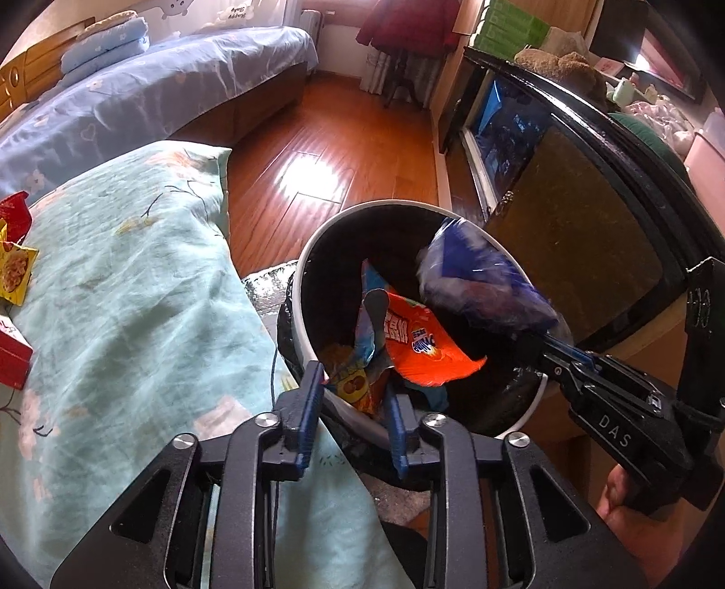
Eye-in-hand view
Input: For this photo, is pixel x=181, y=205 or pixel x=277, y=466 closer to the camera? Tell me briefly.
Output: The closer one is pixel x=277, y=466.
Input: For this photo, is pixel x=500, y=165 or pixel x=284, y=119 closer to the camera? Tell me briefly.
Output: The closer one is pixel x=500, y=165.
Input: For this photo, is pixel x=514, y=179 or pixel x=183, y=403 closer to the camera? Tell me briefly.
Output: The closer one is pixel x=183, y=403.
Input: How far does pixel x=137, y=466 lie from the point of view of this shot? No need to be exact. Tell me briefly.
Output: About 8 cm from the camera.
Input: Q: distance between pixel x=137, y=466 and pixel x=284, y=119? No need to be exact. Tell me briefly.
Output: That's roughly 155 cm.
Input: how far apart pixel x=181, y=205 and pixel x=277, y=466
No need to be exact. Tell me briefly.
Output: ~17 cm
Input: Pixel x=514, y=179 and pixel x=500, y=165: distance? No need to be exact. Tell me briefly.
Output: 20 cm or so.
